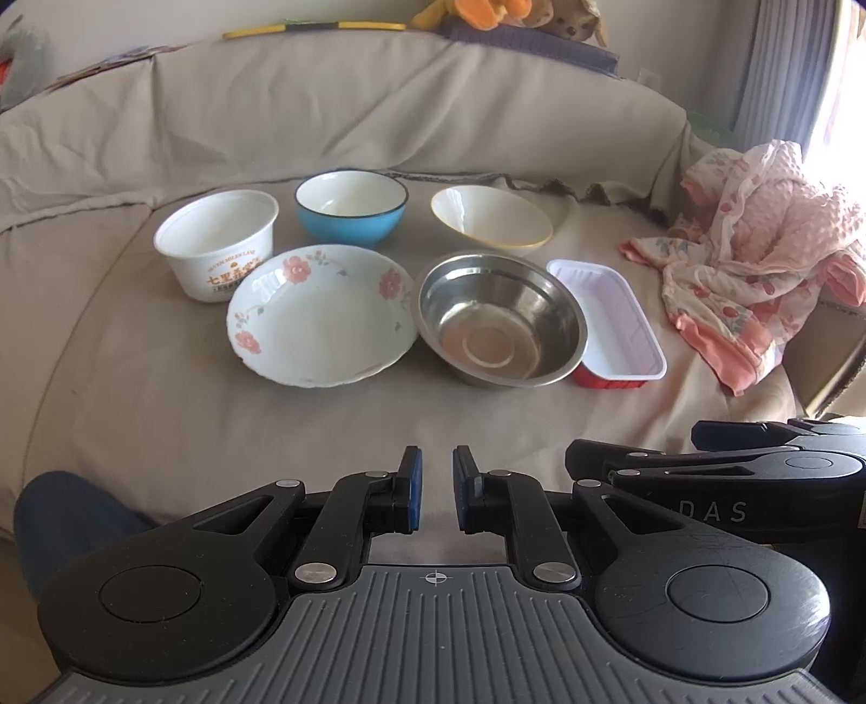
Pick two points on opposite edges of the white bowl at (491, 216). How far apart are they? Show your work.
Actual size ~ 15.6 cm
Edge pixels: (431, 201), (552, 232)
Apparent size = sqrt((552 - 431)**2 + (232 - 201)**2) = 125 px
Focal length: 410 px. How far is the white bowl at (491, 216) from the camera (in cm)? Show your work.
Depth = focal length * actual size / apparent size = 410 * 15.6 / 125 = 51.2 cm
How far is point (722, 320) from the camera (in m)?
0.485
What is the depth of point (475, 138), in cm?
67.8
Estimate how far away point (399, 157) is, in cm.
68.1
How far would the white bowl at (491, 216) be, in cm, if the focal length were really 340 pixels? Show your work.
Depth = focal length * actual size / apparent size = 340 * 15.6 / 125 = 42.4 cm
